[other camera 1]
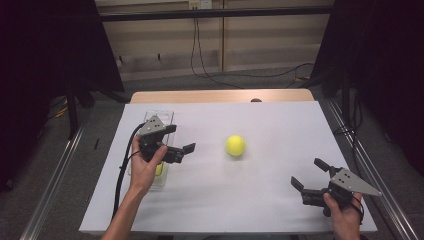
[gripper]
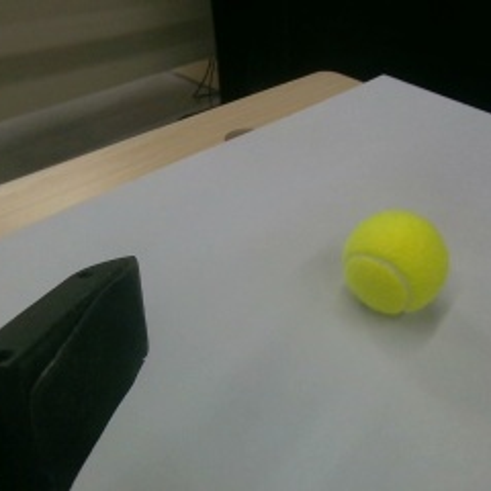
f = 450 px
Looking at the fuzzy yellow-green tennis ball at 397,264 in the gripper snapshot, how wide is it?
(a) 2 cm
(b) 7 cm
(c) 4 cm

(b)

